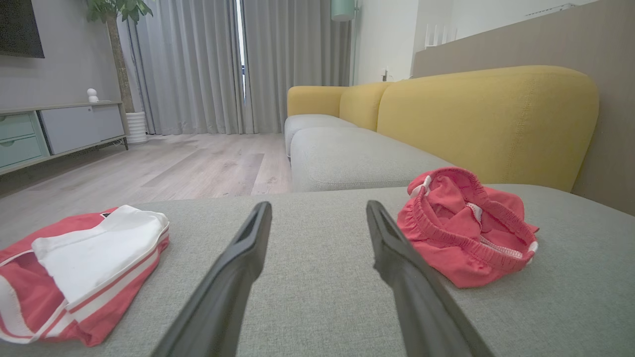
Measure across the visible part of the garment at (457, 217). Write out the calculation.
Real size: about 16.3 cm
Opposite edges: (412, 181), (521, 268)
Apparent size = sqrt((521 - 412)^2 + (268 - 181)^2) = 139 px
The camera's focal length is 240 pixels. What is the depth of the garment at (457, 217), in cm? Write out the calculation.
Distance from the camera = focal length * real size / apparent size = 240 * 16.3 / 139 = 28.1 cm
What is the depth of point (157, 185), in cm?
155.8
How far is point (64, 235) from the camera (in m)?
0.26
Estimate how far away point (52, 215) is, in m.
1.16
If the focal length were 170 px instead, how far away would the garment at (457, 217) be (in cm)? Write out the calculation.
Distance from the camera = focal length * real size / apparent size = 170 * 16.3 / 139 = 19.9 cm
